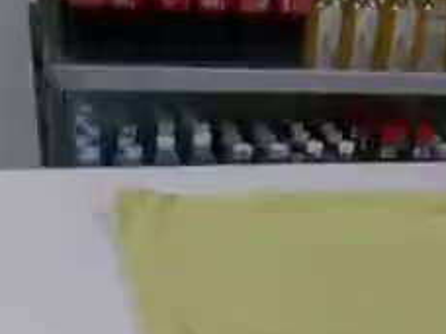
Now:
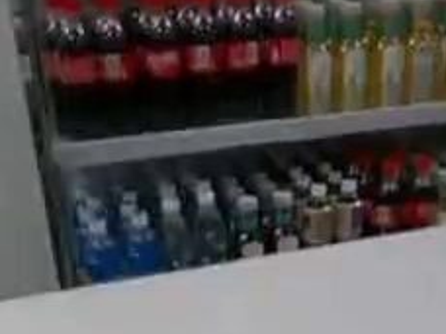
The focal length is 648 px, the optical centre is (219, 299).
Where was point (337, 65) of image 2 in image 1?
[348, 21]
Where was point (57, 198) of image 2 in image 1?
[52, 120]
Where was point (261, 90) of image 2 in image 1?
[268, 37]
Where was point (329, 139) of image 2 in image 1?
[335, 97]
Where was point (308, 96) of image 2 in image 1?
[315, 50]
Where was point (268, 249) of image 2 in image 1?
hidden
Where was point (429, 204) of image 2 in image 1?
hidden
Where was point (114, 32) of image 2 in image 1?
out of view
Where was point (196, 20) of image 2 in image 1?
out of view
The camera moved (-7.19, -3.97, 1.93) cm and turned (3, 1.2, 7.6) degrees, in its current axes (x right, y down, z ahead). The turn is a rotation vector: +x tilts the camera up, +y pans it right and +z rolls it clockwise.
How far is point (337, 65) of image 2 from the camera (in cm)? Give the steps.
Same point in image 1: (348, 21)
Lens distortion: small
Without the rotation = (348, 21) rotated by (-3, -1.2, -7.6) degrees = (297, 48)
Disparity in x = 297 - 337 = -40 px
Pixels from centre = 297 - 219 = 78 px
Depth = (focal length × move right - pixels from centre × move ahead) / disparity = (648 × (-7.19) - 78 × 1.93) / (-40) = (-4659.12 - 150.54) / (-40) = -4809.66 / (-40) = 120.2 cm
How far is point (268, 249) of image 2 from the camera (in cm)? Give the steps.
Same point in image 1: hidden, so can't triangulate
Depth by eye ≈ 131.9 cm
